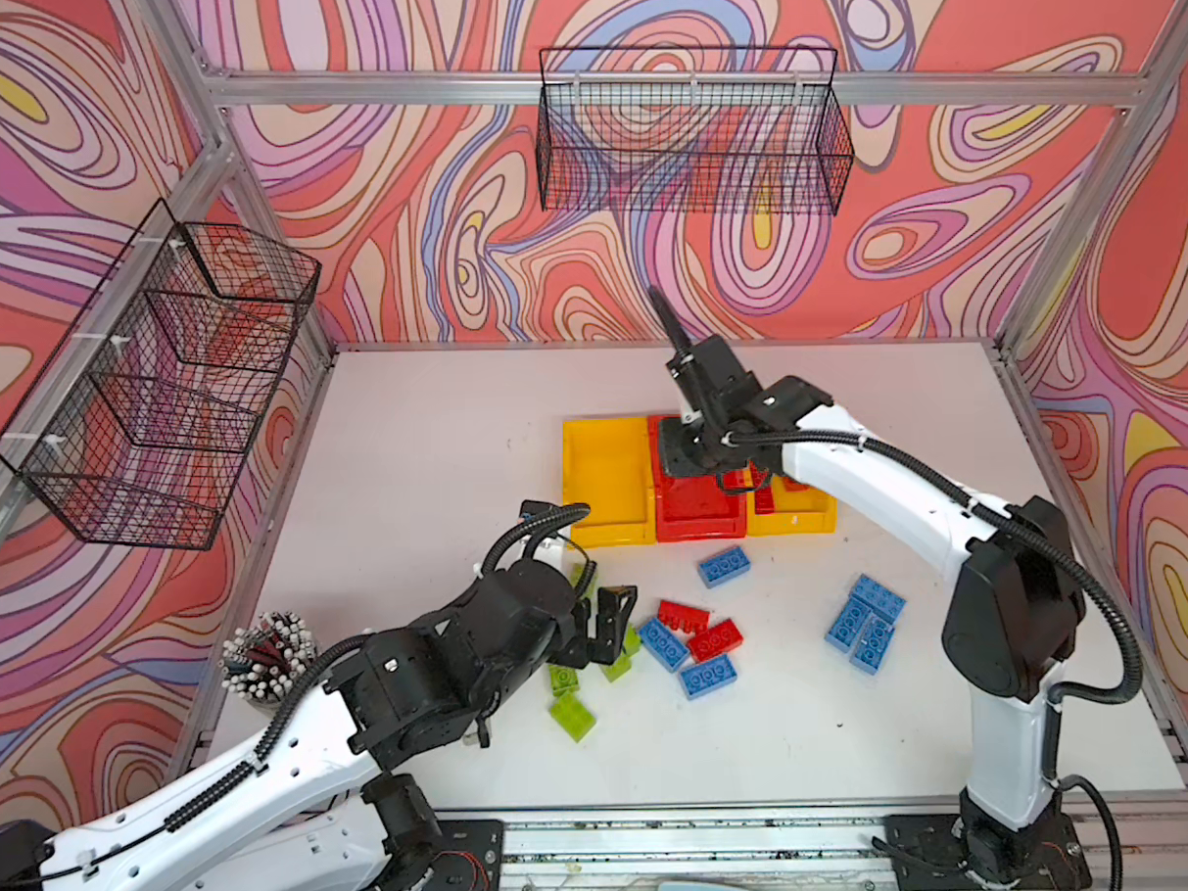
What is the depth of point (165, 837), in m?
0.424
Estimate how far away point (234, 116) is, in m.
0.961
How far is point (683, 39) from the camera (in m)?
0.920
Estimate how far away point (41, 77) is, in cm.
69.1
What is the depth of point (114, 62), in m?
0.789
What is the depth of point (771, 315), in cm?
125.3
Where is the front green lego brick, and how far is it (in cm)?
(578, 721), 82.6 cm
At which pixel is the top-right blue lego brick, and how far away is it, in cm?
(871, 596), 92.6 cm
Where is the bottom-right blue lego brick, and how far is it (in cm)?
(871, 648), 88.3 cm
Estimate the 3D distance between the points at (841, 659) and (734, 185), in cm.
67.7
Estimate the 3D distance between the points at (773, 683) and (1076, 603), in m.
0.410
